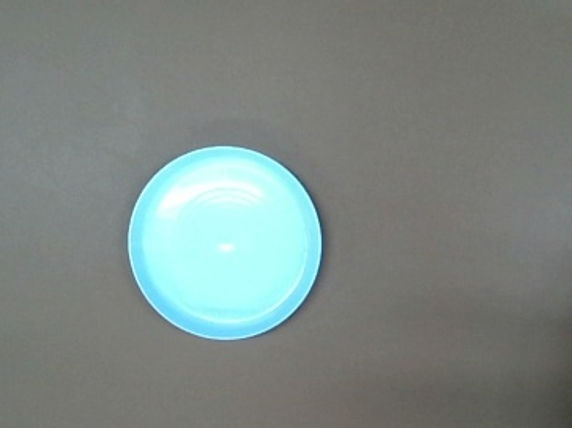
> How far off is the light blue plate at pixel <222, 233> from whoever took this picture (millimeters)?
That's 597 millimeters.
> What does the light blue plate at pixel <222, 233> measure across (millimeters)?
It's about 185 millimeters across.
